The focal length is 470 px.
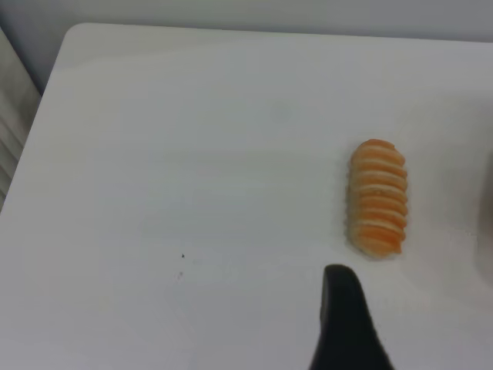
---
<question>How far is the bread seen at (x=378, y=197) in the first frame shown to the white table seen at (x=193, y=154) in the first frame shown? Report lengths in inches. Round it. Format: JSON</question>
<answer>{"result_in": 9}</answer>
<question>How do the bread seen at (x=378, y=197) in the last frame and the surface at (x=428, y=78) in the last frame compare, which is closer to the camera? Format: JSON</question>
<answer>{"result": "bread seen at (x=378, y=197) in the last frame"}</answer>
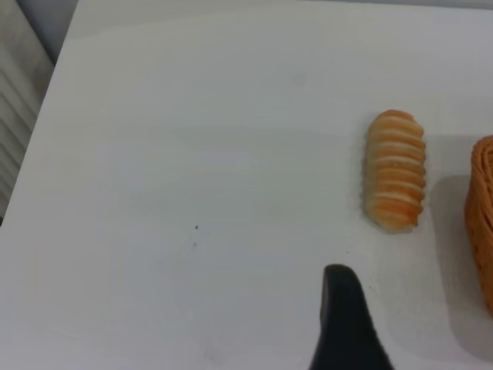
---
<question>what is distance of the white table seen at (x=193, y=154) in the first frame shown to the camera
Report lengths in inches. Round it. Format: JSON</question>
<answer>{"result_in": 23}</answer>
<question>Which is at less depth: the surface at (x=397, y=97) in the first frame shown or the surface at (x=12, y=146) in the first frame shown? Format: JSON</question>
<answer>{"result": "surface at (x=397, y=97) in the first frame shown"}</answer>
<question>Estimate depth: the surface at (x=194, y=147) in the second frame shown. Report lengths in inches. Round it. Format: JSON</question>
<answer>{"result_in": 22}</answer>
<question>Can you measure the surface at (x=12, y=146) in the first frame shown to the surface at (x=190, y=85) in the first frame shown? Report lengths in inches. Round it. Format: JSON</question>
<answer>{"result_in": 13}</answer>
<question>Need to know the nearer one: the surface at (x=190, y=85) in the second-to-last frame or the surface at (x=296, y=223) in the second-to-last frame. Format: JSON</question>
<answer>{"result": "surface at (x=296, y=223) in the second-to-last frame"}</answer>
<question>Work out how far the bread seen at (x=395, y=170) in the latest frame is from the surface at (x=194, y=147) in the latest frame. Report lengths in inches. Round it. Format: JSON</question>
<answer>{"result_in": 9}</answer>
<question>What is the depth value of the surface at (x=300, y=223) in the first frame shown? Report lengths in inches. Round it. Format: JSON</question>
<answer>{"result_in": 21}</answer>
